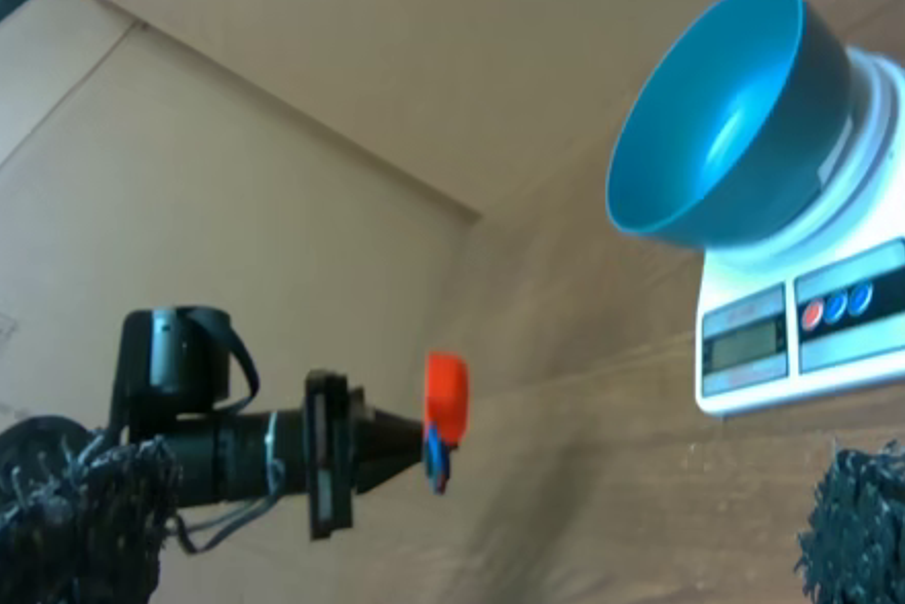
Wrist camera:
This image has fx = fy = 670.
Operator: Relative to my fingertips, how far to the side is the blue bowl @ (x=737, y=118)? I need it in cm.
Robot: About 15.7 centimeters to the right.
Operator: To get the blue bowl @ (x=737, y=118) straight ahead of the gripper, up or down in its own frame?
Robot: In the tool frame, the vertical direction toward the blue bowl @ (x=737, y=118) is down.
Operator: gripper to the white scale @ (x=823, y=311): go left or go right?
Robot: Right!
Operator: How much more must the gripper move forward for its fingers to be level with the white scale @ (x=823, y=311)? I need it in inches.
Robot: I'd say 8.8 inches.
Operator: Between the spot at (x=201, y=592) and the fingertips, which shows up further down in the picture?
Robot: The spot at (x=201, y=592) is further down in the picture.
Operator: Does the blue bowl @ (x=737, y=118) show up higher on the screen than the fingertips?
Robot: Yes.
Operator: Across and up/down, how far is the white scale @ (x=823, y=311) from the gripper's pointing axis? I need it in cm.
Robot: The gripper should go 16.4 centimeters to the right and 10.5 centimeters down.
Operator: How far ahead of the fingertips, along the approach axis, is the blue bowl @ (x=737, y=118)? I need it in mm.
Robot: 371 millimeters more.
